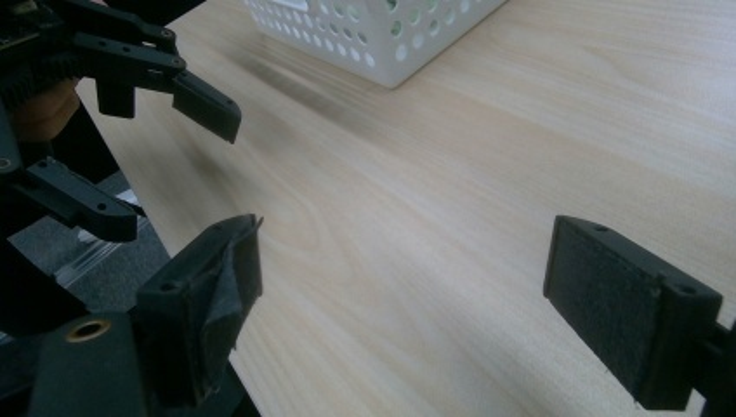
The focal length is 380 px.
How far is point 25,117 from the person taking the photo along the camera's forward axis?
18.3 cm

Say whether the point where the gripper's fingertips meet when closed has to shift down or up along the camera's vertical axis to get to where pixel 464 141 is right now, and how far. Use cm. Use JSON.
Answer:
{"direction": "up", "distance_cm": 4.3}

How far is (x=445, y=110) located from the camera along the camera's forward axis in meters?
0.23

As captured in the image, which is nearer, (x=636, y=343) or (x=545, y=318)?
(x=636, y=343)

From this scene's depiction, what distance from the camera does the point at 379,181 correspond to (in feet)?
0.68

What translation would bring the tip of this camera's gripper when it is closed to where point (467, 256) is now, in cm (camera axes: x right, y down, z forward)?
(3.5, 1.4, 5.2)

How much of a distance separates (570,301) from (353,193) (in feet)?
0.43

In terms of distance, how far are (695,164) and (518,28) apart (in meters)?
0.14

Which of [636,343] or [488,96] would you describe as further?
[488,96]

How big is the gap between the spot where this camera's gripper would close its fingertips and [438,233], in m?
0.07

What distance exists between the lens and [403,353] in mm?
147

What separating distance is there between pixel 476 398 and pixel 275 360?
0.272ft

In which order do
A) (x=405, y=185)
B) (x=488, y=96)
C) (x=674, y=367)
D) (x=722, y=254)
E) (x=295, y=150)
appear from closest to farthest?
(x=674, y=367), (x=722, y=254), (x=405, y=185), (x=488, y=96), (x=295, y=150)

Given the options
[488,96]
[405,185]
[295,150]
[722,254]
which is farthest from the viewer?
[295,150]

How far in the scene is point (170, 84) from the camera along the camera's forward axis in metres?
0.20

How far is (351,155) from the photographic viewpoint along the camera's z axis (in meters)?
0.22

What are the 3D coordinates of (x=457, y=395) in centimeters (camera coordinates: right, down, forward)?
(3.2, 6.6, 13.3)

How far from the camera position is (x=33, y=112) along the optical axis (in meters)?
0.18

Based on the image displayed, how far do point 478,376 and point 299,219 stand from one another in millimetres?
118

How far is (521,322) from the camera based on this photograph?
14.2cm

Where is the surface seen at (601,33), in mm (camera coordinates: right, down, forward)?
(143, -106, 228)

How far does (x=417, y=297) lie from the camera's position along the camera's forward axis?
159mm

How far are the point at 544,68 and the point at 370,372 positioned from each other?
196 millimetres

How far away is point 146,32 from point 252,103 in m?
0.10

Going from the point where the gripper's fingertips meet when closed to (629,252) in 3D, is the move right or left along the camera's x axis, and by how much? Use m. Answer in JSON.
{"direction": "right", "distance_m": 0.043}

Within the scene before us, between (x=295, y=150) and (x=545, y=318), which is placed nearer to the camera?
(x=545, y=318)

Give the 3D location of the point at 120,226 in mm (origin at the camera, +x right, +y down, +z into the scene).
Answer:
(-98, 7, 149)
